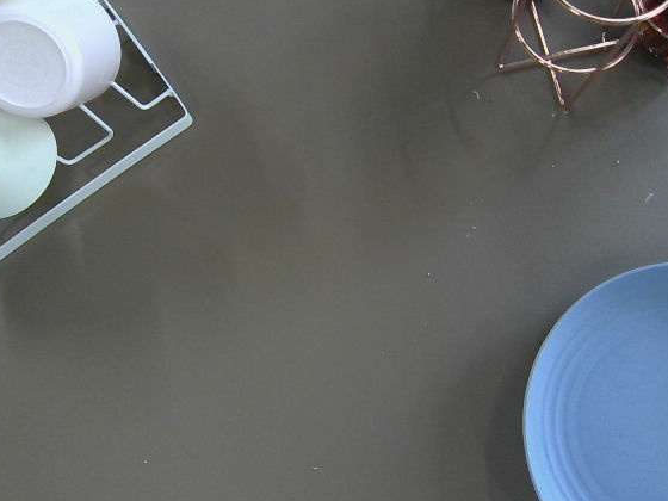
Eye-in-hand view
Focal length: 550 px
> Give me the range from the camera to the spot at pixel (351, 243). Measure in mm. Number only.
421
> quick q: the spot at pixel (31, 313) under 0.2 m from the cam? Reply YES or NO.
NO
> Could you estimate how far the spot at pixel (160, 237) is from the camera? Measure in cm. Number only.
42.9
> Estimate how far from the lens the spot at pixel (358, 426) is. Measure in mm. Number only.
396
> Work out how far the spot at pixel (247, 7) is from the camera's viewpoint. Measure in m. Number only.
0.461
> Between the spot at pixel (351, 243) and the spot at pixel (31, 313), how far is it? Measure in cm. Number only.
25.0
